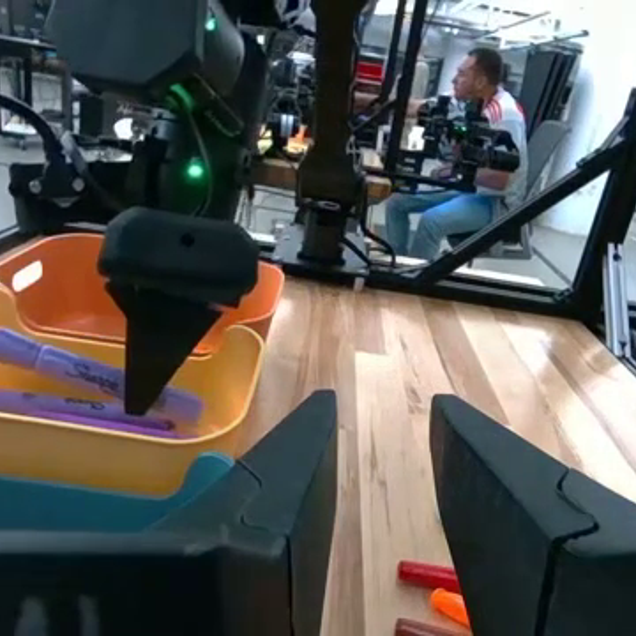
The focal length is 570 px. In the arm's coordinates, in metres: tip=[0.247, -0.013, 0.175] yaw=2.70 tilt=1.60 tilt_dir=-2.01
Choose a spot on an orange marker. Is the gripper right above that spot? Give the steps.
Orange marker: pixel (447, 601)
Spot straight below the gripper: below the picture
Offset right in the picture ≈ 0.074 m
Offset up in the picture ≈ 0.145 m
Picture right, in the arm's axes = (cos(yaw), sin(yaw)) = (cos(2.70), sin(2.70)) = (-0.904, 0.427)
Picture up, in the arm's axes = (-sin(yaw), cos(yaw)) = (-0.427, -0.904)
Move = offset right × picture right + offset up × picture up = 0.074 × (-0.904, 0.427) + 0.145 × (-0.427, -0.904) = (-0.129, -0.099) m
Target = tip + move = (0.247, -0.013) + (-0.129, -0.099) = (0.118, -0.112) m
Length of the move = √((-0.129)² + (-0.099)²) = 0.163 m
Lined up (within 0.02 m)? 0.163 ≥ 0.02, so no
